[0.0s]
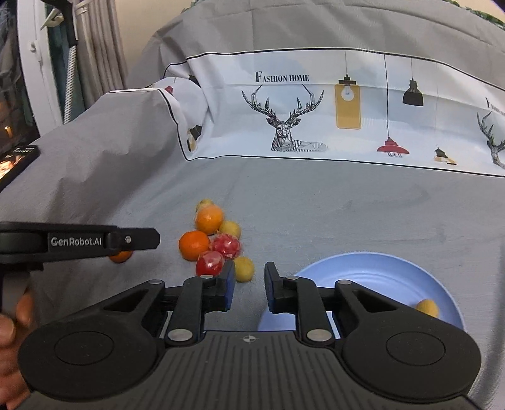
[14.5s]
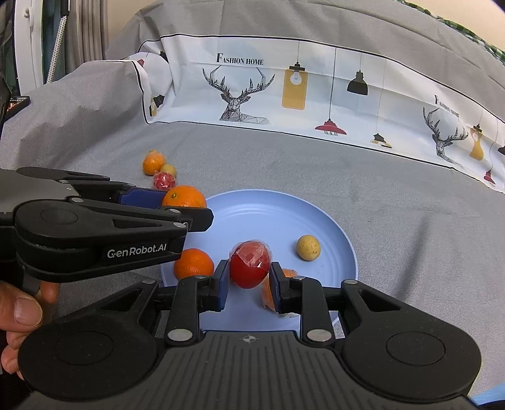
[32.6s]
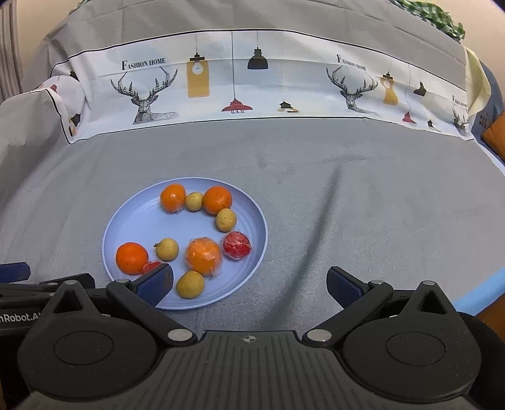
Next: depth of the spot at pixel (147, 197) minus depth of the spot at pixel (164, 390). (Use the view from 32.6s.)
27.8 cm behind.
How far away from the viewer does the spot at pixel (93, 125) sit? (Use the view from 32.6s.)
That's 52.9 cm.
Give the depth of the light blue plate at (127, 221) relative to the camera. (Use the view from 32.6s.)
About 28.9 cm from the camera.
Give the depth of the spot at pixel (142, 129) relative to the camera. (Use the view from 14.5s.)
The spot at pixel (142, 129) sits about 50.3 cm away.
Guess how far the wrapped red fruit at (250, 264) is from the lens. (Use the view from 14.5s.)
Its depth is about 13.7 cm.
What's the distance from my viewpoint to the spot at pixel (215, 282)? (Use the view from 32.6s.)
Looks like 23.8 cm.
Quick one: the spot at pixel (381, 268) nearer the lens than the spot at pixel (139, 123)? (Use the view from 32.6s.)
Yes
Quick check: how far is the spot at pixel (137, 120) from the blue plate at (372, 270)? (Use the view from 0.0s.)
It's about 41.2 cm.
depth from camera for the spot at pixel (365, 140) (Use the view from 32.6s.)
The spot at pixel (365, 140) sits about 50.6 cm away.
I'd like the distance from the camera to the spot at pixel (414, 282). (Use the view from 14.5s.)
Roughly 22.8 cm from the viewpoint.
